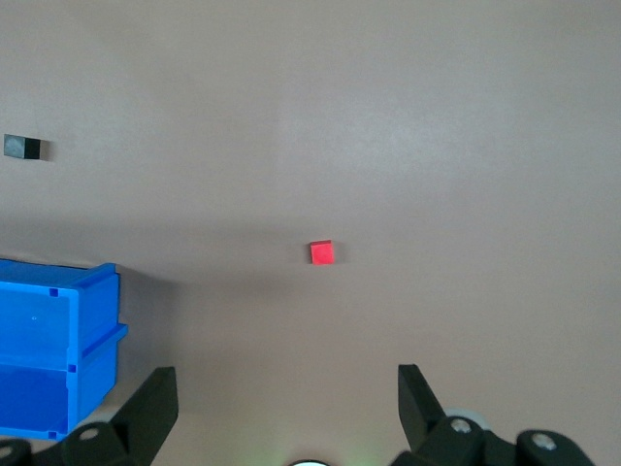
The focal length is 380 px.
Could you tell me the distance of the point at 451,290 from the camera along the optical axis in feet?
2.21

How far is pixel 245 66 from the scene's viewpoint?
62.9cm

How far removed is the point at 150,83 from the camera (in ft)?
2.10

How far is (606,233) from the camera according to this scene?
0.65 m

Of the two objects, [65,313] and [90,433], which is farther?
[65,313]

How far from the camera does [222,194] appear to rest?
66.4cm

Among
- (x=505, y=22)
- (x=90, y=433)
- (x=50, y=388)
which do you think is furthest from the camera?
(x=50, y=388)

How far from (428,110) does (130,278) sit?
610 millimetres

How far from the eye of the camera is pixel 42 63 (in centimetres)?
64.1

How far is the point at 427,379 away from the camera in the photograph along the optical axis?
0.70m

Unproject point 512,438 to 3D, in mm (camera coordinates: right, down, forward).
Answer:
(383, 391, 712)

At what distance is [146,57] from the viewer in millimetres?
633

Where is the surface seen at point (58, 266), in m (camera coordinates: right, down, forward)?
(-0.470, 0.059, 0.688)

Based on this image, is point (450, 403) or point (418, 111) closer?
point (418, 111)

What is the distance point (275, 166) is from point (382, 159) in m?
0.19

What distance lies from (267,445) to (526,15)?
0.89 meters

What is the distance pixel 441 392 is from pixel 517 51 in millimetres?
612
